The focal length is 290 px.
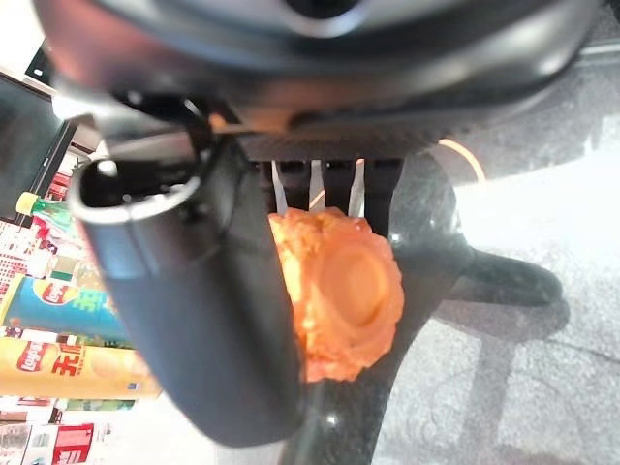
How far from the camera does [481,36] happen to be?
0.151 ft

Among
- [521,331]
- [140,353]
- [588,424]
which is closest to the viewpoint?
[140,353]

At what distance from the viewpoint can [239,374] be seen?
2.69 inches

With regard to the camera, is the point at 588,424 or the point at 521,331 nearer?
the point at 588,424

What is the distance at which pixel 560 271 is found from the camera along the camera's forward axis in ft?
0.47

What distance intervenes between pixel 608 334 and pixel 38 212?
582mm

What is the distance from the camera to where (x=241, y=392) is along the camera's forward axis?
7.0 cm

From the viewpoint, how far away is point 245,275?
0.06 meters

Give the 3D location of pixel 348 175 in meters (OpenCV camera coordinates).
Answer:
(0.018, -0.030, 0.131)

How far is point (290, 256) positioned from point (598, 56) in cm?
19.9

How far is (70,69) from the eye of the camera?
0.05 m

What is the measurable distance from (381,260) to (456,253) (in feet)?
0.26

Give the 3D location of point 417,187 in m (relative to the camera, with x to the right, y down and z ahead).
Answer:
(0.080, -0.041, 0.213)

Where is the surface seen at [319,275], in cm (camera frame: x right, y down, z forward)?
(0.5, 1.3, 11.9)

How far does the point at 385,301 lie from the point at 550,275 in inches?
3.59

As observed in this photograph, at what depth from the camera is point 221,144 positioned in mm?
61

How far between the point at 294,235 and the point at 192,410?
74 millimetres

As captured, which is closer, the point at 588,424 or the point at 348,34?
the point at 348,34

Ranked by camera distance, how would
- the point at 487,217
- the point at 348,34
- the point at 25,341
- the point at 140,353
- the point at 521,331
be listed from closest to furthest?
1. the point at 348,34
2. the point at 140,353
3. the point at 521,331
4. the point at 487,217
5. the point at 25,341

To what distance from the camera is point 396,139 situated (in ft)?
0.24

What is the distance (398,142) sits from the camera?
0.249ft

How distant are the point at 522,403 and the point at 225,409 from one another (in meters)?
0.15
